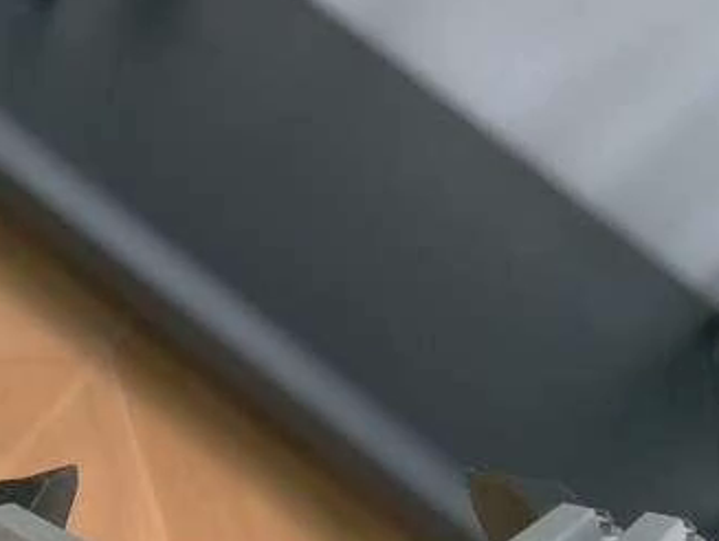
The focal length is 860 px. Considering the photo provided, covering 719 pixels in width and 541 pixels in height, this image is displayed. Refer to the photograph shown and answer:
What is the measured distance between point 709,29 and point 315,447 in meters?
0.509

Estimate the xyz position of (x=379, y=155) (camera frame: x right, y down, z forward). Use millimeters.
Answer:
(12, -77, 585)

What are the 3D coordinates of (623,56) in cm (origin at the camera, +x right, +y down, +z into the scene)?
(21.0, -17.3, 73.6)

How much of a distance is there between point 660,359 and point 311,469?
0.893 ft

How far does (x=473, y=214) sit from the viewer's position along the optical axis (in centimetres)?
60.5

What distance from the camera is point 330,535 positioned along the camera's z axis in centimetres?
44.4

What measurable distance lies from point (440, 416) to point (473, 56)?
1.399 ft

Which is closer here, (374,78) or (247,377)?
(247,377)

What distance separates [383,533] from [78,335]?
195 mm

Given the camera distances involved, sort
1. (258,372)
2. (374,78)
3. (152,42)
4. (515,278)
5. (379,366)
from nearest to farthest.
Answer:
(258,372) → (379,366) → (152,42) → (515,278) → (374,78)

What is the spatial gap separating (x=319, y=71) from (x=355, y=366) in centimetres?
28.7

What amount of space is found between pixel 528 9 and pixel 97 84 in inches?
16.30

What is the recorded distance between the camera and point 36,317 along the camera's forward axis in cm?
42.6

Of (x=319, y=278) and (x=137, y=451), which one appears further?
(x=319, y=278)

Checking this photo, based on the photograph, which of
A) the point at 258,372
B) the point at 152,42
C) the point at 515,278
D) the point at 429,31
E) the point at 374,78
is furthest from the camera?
the point at 429,31

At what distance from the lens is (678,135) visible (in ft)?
2.478

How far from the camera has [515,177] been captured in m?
0.701

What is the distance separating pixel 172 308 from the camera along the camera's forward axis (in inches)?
14.94

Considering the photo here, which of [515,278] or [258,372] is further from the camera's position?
[515,278]

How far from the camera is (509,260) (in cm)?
58.6

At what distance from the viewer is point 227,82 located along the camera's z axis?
21.00 inches

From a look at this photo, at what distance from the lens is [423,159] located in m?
0.621

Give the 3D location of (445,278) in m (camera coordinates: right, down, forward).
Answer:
(0.049, 0.005, 0.519)
